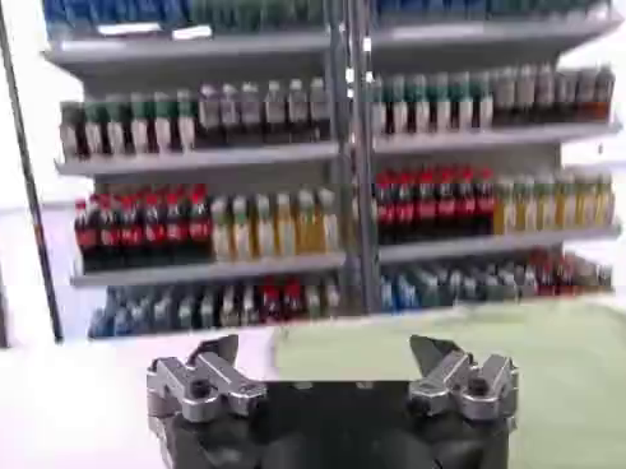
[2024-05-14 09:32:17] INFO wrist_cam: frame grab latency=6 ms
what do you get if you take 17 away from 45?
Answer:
45 minus 17 is 28.
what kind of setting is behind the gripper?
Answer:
It looks like a shop-style display with shelves of bottled drinks.
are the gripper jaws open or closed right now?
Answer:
open, spread apart
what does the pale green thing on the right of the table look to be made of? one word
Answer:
fabric
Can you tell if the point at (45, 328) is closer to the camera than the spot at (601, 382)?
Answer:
No.
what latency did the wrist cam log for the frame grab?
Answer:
6 ms
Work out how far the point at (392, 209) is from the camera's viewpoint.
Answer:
Roughly 142 cm.
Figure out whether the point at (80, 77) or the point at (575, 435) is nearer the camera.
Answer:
The point at (575, 435).
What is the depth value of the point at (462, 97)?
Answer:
Roughly 143 cm.
